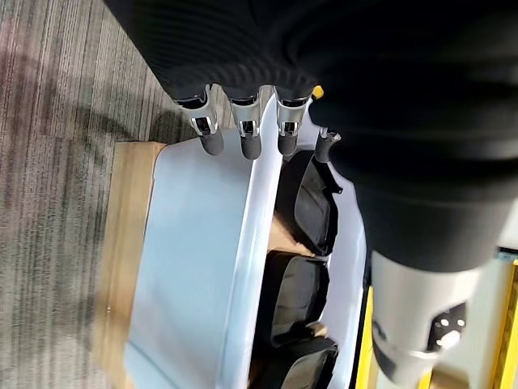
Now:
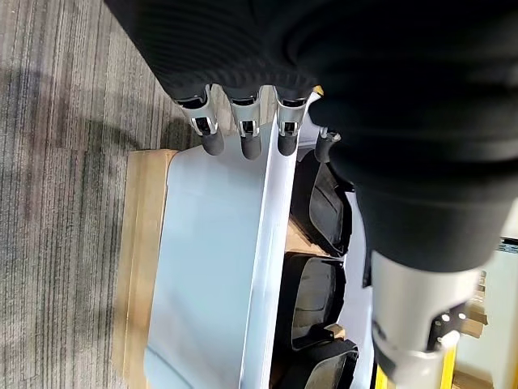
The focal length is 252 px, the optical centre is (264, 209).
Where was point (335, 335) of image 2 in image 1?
[316, 333]
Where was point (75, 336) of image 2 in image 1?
[54, 328]
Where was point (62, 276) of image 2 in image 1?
[42, 267]
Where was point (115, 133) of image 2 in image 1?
[102, 123]
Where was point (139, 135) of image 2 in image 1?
[127, 126]
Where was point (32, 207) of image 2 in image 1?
[13, 195]
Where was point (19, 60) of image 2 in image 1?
[6, 43]
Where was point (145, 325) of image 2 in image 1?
[126, 318]
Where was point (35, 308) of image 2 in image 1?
[12, 298]
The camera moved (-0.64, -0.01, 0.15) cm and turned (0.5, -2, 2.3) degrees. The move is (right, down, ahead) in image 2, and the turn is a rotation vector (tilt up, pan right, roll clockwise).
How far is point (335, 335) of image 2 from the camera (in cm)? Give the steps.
Same point in image 1: (316, 333)
Lens distortion: small
With the camera's turn undone = (316, 333) rotated by (-0.5, 2, -2.3) degrees = (331, 334)
Parallax in x = 331 - 335 = -4 px, too small to triangulate
Estimated depth ≈ 44.9 cm
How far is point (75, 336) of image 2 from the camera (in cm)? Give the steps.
Same point in image 1: (54, 328)
Lens distortion: small
With the camera's turn undone = (54, 328) rotated by (-0.5, 2, -2.3) degrees = (72, 335)
Parallax in x = 72 - 75 = -3 px, too small to triangulate
Estimated depth ≈ 45.4 cm
